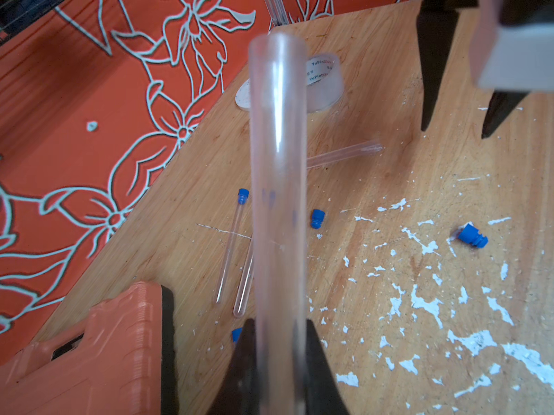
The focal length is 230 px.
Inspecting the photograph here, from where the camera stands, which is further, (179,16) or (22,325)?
(179,16)

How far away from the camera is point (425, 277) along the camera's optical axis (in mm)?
221

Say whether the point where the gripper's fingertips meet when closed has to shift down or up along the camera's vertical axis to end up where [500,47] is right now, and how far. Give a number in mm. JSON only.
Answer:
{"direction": "up", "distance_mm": 97}

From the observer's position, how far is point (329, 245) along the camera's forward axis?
0.276 meters

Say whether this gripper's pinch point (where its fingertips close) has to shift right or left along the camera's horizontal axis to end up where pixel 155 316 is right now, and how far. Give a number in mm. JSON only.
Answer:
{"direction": "left", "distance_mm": 147}

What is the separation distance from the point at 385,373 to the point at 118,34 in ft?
2.044

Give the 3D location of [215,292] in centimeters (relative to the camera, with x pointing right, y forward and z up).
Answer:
(-8.0, 31.0, -10.3)

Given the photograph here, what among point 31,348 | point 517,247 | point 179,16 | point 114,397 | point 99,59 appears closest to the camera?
point 517,247

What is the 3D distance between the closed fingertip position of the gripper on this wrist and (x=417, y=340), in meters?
0.170

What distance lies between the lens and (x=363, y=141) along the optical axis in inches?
12.97

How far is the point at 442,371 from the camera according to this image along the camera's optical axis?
0.611 feet

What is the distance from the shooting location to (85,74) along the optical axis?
410 millimetres

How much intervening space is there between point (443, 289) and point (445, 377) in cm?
6.5

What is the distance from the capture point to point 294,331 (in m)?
0.072

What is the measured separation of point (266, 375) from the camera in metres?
0.073

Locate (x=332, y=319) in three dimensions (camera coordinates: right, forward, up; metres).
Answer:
(0.057, 0.238, -0.107)

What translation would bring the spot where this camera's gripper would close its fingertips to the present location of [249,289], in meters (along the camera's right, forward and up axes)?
(-0.037, 0.195, -0.047)

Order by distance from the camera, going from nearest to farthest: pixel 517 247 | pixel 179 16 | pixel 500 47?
1. pixel 500 47
2. pixel 517 247
3. pixel 179 16

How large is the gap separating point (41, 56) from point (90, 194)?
0.216 metres

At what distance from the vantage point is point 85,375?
10.28 inches

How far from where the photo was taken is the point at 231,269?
32.0 centimetres

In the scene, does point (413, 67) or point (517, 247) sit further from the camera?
point (413, 67)

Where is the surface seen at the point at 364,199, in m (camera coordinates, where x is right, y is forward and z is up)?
(0.110, 0.286, 0.010)

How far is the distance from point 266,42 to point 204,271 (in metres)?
0.317

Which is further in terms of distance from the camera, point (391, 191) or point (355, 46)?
point (355, 46)

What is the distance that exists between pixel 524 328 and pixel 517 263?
0.050 m

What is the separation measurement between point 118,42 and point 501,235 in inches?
24.87
